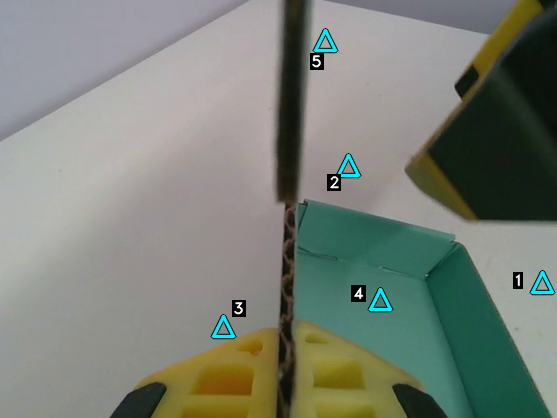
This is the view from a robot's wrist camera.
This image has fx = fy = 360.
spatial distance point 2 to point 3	0.20 m.
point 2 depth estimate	0.35 m.
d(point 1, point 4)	0.13 m.
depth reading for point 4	0.25 m.
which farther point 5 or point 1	Point 5.
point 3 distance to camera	0.25 m.
